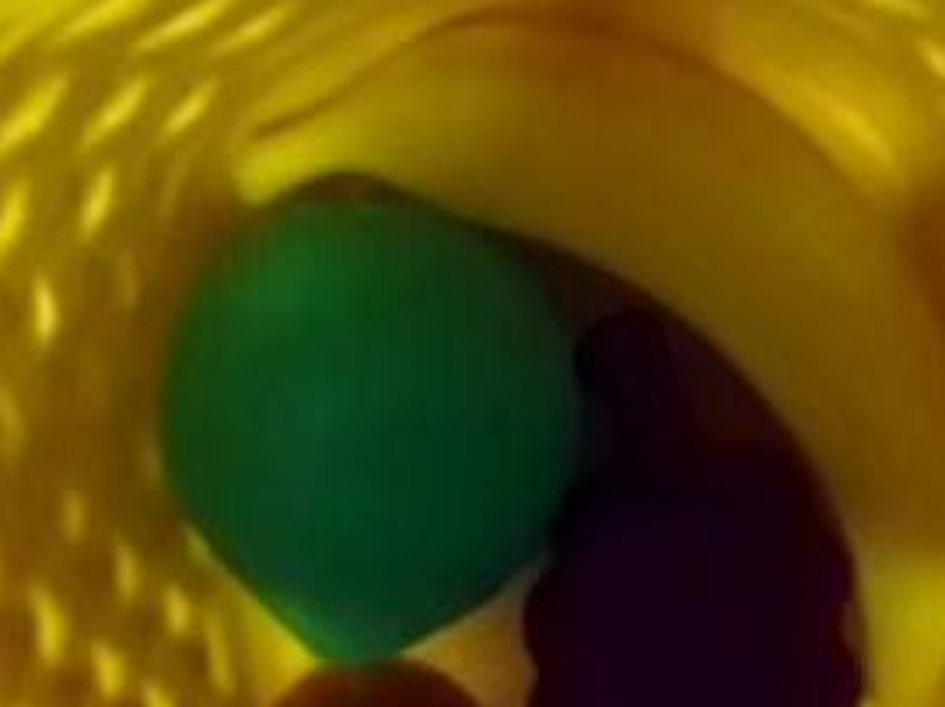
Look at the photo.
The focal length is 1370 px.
In the picture, would the green fruit located at [369, 397] be moved right or left to get to the yellow basket located at [761, 54]? Format: JSON
Answer: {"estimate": "right"}
Is the green fruit located at [369, 397] narrower than 10 centimetres or not? Format: JSON
Answer: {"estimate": true}
Which is it in the photo: is the yellow basket located at [761, 54] up or down from the green fruit located at [369, 397]? Format: JSON
Answer: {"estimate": "up"}
